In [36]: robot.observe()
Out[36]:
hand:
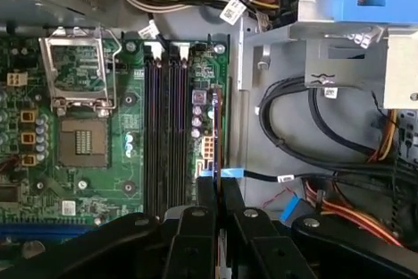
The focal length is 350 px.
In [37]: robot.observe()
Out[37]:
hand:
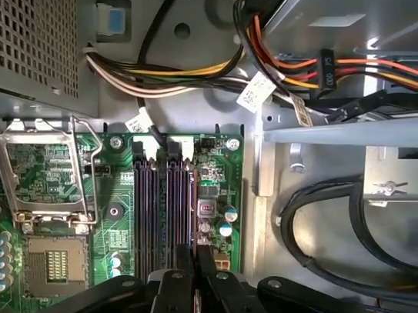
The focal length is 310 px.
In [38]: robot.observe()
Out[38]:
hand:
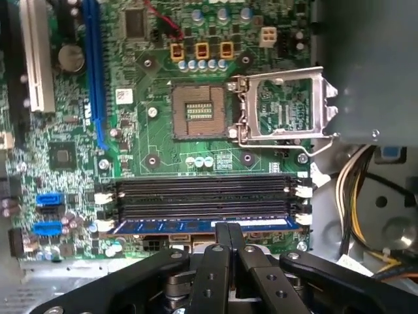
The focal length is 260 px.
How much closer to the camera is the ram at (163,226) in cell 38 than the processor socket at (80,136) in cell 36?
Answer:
10.3 centimetres
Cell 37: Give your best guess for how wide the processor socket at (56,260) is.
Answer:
4.1 centimetres
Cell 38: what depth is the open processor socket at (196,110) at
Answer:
19.8 centimetres
